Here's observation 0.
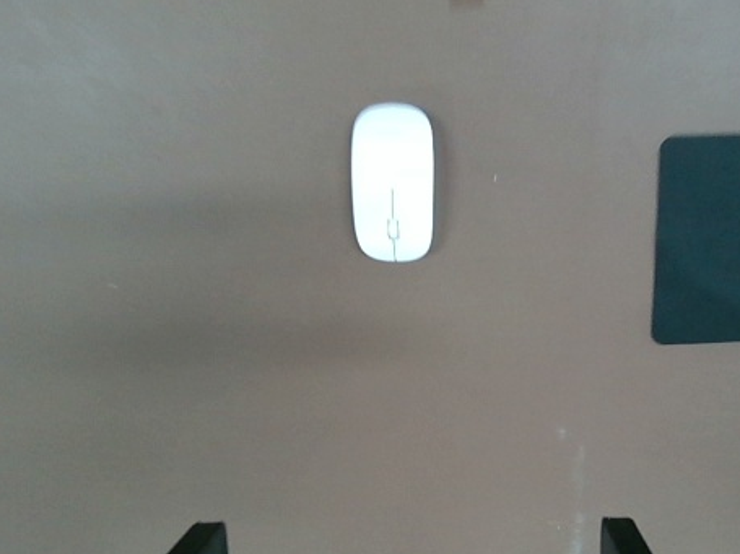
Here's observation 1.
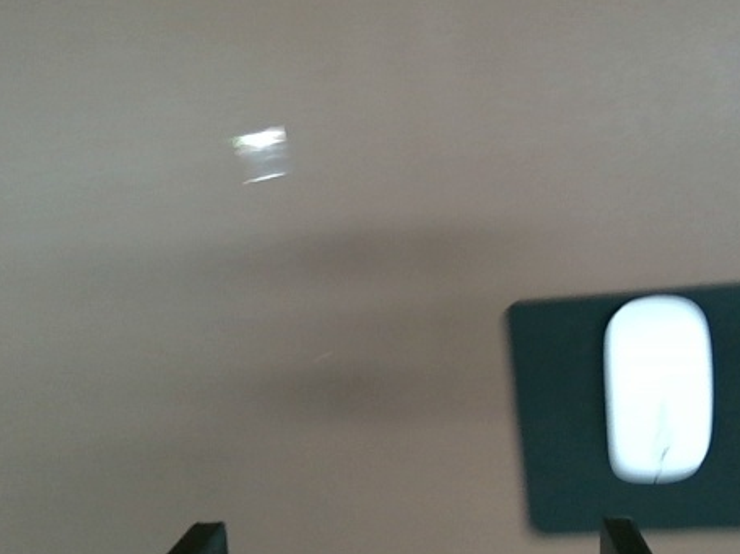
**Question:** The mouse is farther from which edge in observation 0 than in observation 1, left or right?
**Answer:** right

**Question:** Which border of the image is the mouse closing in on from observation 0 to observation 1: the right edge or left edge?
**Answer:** right edge

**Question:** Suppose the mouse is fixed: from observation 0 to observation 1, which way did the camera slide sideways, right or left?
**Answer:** left

